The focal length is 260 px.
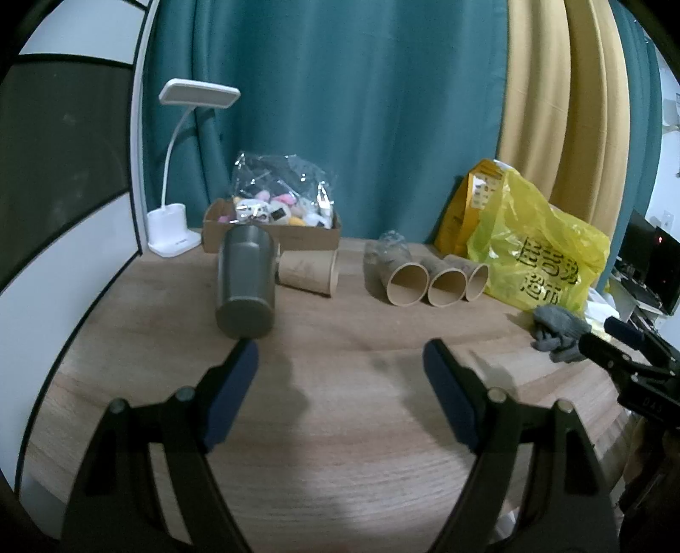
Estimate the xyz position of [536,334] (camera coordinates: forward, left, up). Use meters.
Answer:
(0.365, -0.358, -0.105)

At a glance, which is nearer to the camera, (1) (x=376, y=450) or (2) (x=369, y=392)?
(1) (x=376, y=450)

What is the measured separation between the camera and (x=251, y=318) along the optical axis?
27.9 centimetres

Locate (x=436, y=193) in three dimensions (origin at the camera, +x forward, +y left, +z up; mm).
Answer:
(572, -233, 197)

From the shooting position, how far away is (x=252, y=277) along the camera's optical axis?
29.4 centimetres

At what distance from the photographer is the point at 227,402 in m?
0.08

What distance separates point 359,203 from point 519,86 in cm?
58.1

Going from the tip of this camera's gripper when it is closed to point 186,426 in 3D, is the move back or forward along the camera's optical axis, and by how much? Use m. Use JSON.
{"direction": "back", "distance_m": 0.073}

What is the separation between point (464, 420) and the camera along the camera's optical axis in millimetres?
69

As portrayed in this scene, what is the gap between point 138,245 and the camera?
411mm

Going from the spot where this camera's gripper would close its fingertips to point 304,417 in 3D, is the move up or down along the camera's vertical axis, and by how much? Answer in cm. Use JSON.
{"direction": "down", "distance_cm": 10.3}

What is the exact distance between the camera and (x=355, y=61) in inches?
16.04

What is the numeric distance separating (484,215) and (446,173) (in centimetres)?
14.2

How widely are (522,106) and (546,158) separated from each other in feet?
0.57

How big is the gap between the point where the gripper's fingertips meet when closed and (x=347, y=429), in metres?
0.15

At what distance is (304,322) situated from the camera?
0.35 m

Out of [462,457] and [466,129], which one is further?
[466,129]

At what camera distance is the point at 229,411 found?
78 millimetres

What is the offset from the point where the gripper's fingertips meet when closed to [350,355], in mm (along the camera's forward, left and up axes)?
(178, -15, -62)

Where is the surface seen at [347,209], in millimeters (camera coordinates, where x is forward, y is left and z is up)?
(604, -20, 158)

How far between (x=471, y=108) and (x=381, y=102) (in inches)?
8.82

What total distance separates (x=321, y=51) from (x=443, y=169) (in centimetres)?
37.7

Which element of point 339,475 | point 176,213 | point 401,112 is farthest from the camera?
point 401,112

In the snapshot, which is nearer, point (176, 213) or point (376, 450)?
point (376, 450)

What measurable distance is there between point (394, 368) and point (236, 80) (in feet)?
1.90

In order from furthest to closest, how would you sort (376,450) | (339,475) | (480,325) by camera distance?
1. (480,325)
2. (376,450)
3. (339,475)

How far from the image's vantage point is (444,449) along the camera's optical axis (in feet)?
0.67
